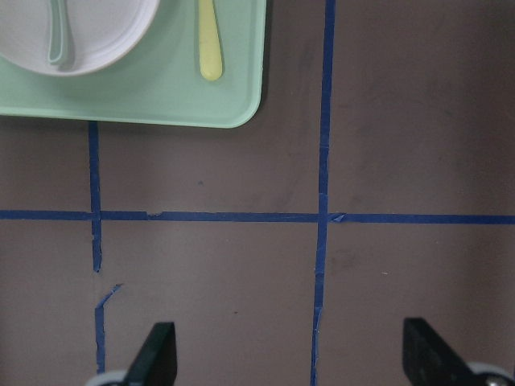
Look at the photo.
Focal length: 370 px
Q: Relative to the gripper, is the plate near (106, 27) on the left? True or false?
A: true
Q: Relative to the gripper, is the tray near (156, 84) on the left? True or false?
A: true
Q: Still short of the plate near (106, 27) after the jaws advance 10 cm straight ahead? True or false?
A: true
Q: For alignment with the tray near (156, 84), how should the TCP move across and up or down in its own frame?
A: The alignment correction needed for the tray near (156, 84) in the gripper's own frame is 0.119 m to the left and 0.146 m up.
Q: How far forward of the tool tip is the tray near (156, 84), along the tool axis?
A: In the gripper's forward direction, the gap from the tips to the tray near (156, 84) measures 0.238 m.
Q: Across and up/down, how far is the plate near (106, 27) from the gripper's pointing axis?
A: Aligning the claw with the plate near (106, 27) in the gripper's own frame takes 0.167 m to the left and 0.202 m up.
